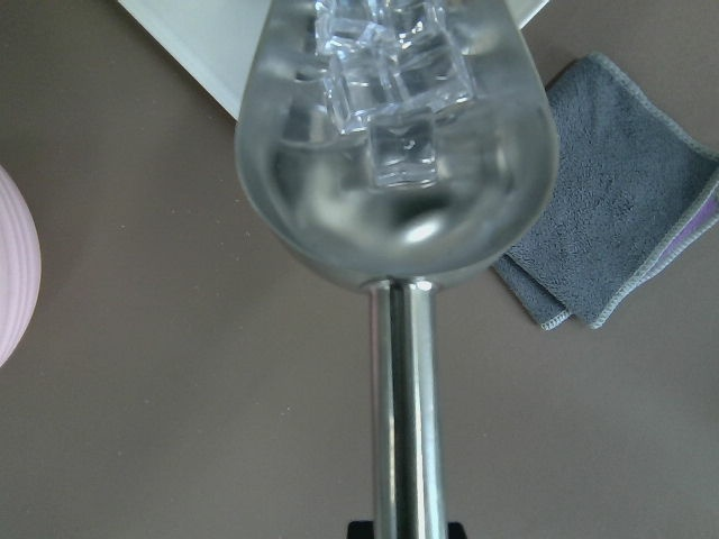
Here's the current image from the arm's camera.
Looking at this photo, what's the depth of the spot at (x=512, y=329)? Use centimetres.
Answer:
about 33.4 centimetres
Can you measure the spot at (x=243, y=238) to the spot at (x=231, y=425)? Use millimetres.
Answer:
about 127 millimetres
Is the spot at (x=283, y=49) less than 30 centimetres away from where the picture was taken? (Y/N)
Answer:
Y
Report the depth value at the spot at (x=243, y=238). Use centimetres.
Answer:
about 33.5 centimetres
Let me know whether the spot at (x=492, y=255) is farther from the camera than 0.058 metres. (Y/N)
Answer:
Y
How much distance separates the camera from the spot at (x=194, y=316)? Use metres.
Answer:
about 0.343 metres
